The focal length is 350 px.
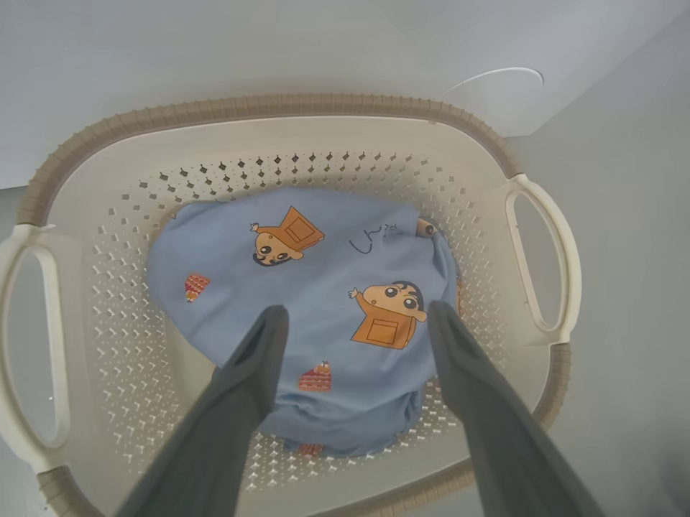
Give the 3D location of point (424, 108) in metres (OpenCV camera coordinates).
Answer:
(0.053, -0.100, 0.231)

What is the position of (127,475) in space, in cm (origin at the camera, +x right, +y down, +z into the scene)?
(-11.2, 11.3, 18.7)

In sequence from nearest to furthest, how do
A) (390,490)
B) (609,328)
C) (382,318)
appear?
1. (390,490)
2. (382,318)
3. (609,328)

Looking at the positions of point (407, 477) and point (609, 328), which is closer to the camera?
point (407, 477)

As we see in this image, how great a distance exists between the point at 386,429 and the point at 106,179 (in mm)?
221

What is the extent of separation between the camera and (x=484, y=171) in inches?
9.61

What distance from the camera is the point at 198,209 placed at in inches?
10.45

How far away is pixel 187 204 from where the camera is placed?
26.1cm

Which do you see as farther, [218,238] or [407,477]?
[218,238]

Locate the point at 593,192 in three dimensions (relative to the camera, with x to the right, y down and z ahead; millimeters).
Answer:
(325, -86, 440)

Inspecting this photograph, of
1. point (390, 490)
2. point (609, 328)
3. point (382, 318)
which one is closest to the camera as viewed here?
point (390, 490)

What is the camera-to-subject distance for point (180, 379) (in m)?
0.27

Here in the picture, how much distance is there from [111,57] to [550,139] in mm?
474

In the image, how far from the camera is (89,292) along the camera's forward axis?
0.655 ft

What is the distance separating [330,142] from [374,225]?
0.213 ft

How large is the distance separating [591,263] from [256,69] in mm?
427

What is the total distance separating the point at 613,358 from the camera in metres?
0.39

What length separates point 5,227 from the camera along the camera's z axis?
0.932 feet

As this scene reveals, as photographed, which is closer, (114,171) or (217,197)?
(114,171)

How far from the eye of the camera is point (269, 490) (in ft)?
0.67

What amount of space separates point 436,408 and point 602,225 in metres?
0.35

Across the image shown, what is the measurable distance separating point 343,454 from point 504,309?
147 mm

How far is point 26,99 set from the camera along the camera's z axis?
179mm
